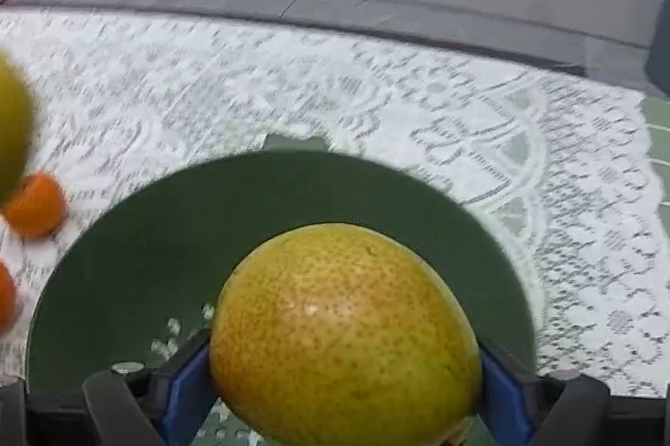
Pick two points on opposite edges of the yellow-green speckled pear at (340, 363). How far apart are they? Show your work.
Physical size ≈ 5.0 cm
Edges: (274, 444), (425, 263)
Size in the image = √((425 - 274)² + (444 - 263)²) = 236 px
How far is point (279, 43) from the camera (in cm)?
52.4
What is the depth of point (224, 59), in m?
0.506
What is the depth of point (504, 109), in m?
0.446
